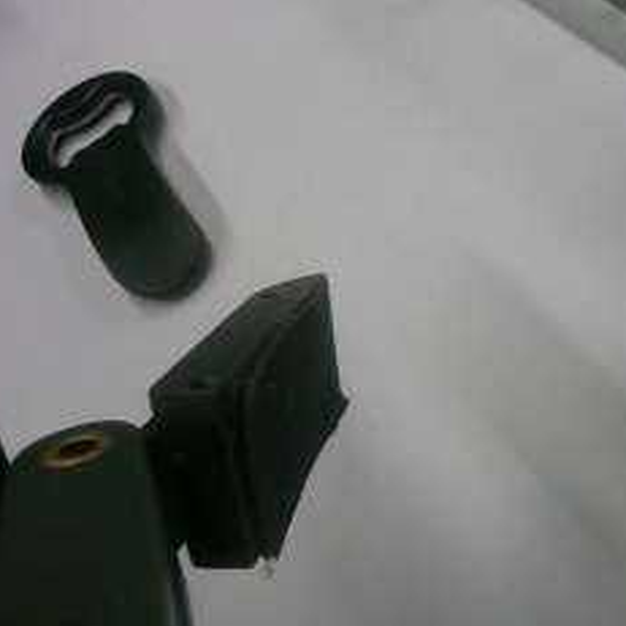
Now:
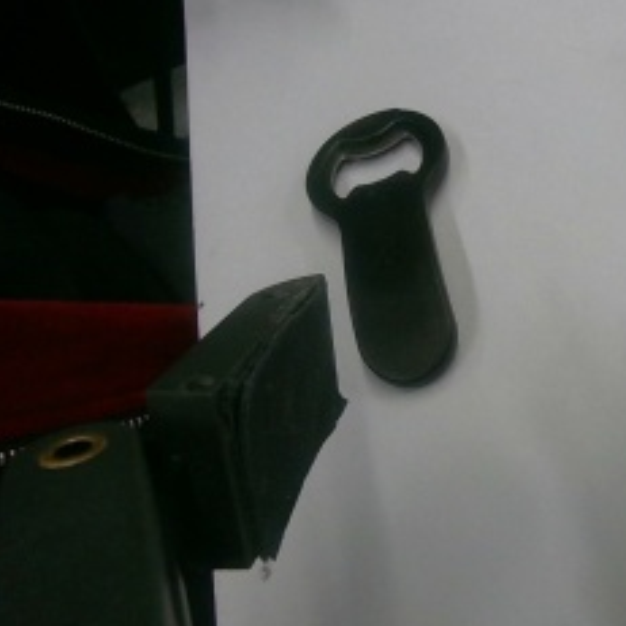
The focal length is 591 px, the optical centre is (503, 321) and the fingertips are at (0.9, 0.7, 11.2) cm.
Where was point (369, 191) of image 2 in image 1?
[89, 151]
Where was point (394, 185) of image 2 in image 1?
[111, 139]
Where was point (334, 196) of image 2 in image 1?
[57, 167]
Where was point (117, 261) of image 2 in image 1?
out of view
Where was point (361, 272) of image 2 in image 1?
[100, 220]
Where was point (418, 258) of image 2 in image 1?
[151, 190]
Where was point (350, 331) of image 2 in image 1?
[104, 269]
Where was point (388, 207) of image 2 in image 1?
[109, 157]
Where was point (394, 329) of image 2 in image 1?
[141, 253]
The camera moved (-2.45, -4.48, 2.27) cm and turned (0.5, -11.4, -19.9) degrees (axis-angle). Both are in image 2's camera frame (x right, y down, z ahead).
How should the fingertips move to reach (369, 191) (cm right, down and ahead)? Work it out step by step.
In image 1: (89, 151)
Lens distortion: small
Without the rotation = (89, 151) rotated by (-0.5, 11.4, 19.9) degrees = (314, 74)
Shift in y = 74 - 191 = -117 px
Pixels from centre = 74 - 321 = -247 px
Depth = (focal length * move down - pixels from centre * move ahead) / shift = (591 * (-4.48) - (-247) * 2.27) / (-117) = (-2647.68 - (-560.69)) / (-117) = -2086.99 / (-117) = 17.8 cm
Right of the camera = (x - centre x) * depth / focal length = (369 - 503) * 17.8 / 591 = -4.0 cm
Down from the camera = (y - centre y) * depth / focal length = (191 - 321) * 17.8 / 591 = -3.9 cm
Offset = (right, down, depth) - fingertips = (-4.0, -3.9, 17.8) - (0.9, 0.7, 11.2) = (-4.9, -4.6, 6.6) cm
Would closing now pinch that exact spot? no
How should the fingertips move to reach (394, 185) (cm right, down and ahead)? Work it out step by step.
In image 1: (111, 139)
Lens distortion: small
Without the rotation = (111, 139) rotated by (-0.5, 11.4, 19.9) degrees = (334, 69)
Shift in y = 69 - 185 = -116 px
Pixels from centre = 69 - 321 = -252 px
Depth = (focal length * move down - pixels from centre * move ahead) / shift = (591 * (-4.48) - (-252) * 2.27) / (-116) = (-2647.68 - (-572.04)) / (-116) = -2075.64 / (-116) = 17.9 cm
Right of the camera = (x - centre x) * depth / focal length = (394 - 503) * 17.9 / 591 = -3.3 cm
Down from the camera = (y - centre y) * depth / focal length = (185 - 321) * 17.9 / 591 = -4.1 cm
Offset = (right, down, depth) - fingertips = (-3.3, -4.1, 17.9) - (0.9, 0.7, 11.2) = (-4.2, -4.8, 6.7) cm
Would closing now pinch that exact spot? no
